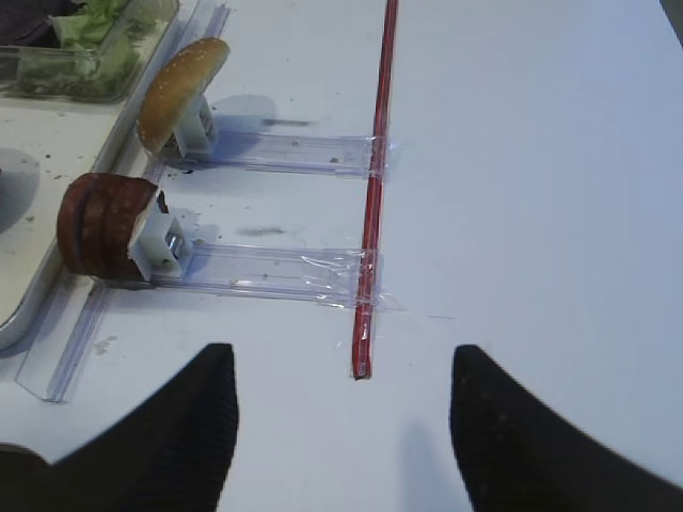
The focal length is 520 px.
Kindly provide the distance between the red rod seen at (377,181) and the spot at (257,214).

9.1 cm.

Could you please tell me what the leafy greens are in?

The leafy greens are in a clear container at the top left.

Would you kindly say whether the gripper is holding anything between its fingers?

No, the gripper's two dark fingers are apart with nothing between them.

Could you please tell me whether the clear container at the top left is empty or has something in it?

It has something in it, including green leaves.

